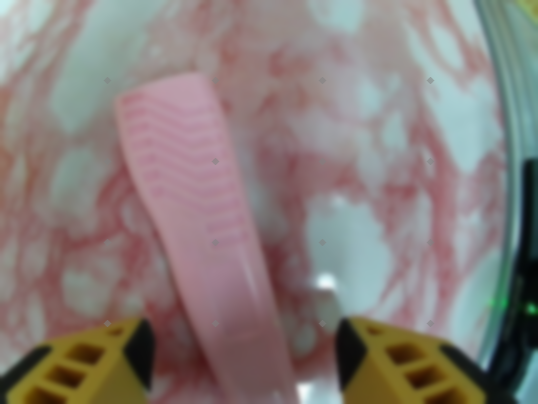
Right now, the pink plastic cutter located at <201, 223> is three centimetres from the gripper tips.
